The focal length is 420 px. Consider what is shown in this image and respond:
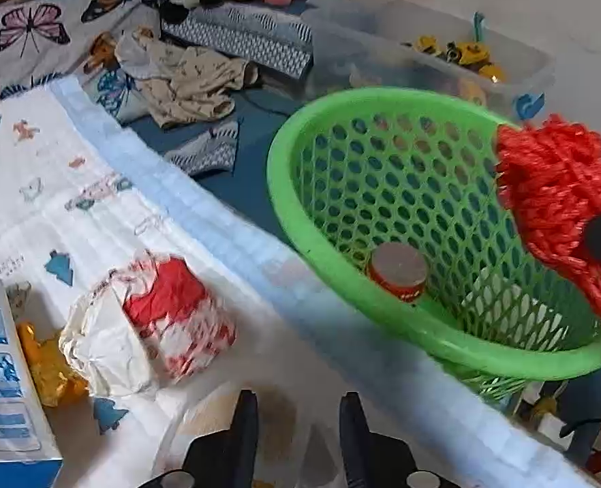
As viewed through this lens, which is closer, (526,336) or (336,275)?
(336,275)

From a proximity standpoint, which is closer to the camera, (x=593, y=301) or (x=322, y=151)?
(x=593, y=301)

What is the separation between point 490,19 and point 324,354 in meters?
0.869

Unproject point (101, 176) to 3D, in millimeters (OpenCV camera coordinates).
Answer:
(-139, -51, 271)

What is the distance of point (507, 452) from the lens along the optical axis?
0.145 meters

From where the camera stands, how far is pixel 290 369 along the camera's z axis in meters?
0.175

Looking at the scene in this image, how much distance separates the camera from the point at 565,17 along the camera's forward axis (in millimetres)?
619

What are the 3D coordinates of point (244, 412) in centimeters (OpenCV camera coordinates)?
(-1.5, 4.3, 10.1)

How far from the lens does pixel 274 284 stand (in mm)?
205

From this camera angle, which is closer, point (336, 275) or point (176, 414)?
point (176, 414)

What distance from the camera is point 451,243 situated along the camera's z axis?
0.423m

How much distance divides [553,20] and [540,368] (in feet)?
2.638

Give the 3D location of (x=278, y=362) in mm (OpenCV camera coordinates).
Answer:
(-10, 51, 177)

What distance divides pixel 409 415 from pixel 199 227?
0.149 metres

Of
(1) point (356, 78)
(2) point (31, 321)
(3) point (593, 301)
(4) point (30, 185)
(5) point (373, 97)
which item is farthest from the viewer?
(1) point (356, 78)

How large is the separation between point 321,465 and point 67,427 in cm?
11.1

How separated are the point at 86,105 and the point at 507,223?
1.376 feet

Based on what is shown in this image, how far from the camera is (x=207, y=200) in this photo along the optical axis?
0.819 feet

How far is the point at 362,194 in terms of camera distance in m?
0.391

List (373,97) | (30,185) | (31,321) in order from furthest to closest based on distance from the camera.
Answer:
(373,97), (30,185), (31,321)

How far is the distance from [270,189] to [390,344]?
4.16 inches

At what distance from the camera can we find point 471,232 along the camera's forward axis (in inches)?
15.81

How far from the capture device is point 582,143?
0.437ft
